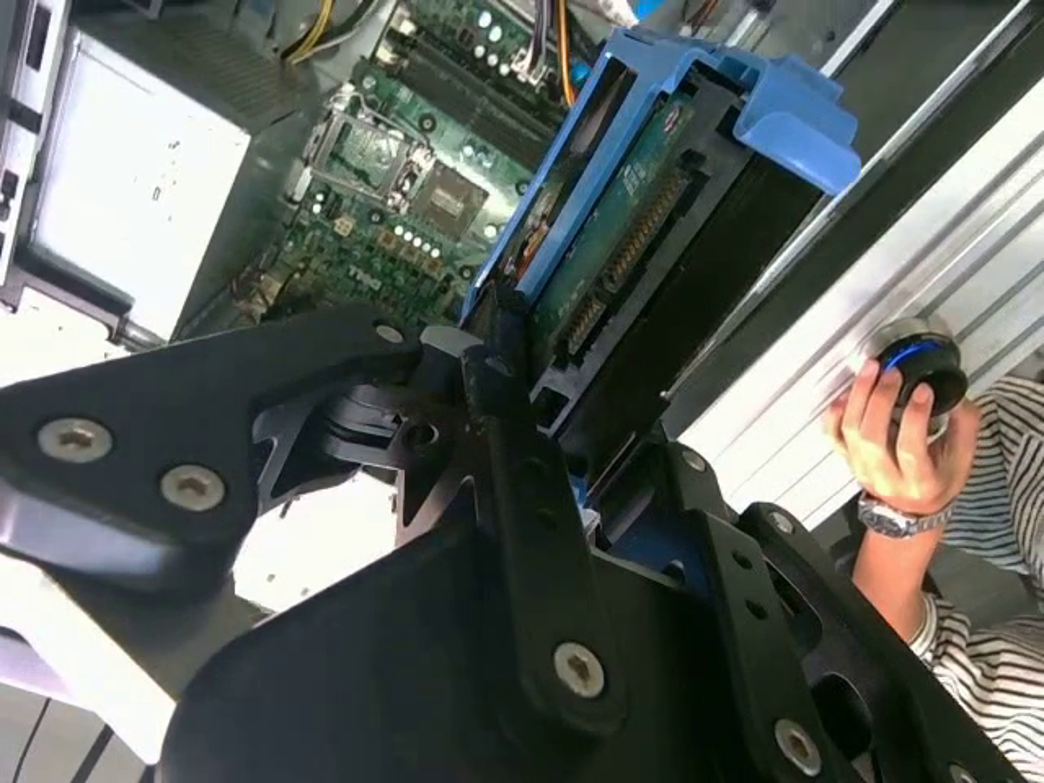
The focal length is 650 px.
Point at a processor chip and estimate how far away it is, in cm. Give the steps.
Location: (451, 199)
Edge pixels: (423, 185), (473, 218)
Apparent span = sqrt((473 - 423)^2 + (218 - 185)^2) = 60 px
Actual span: about 4.0 cm
Depth = focal length * actual span / apparent span = 650 * 4.0 / 60 = 43.3 cm
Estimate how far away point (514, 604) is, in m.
0.067
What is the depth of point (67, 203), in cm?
31.1
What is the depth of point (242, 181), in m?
0.318
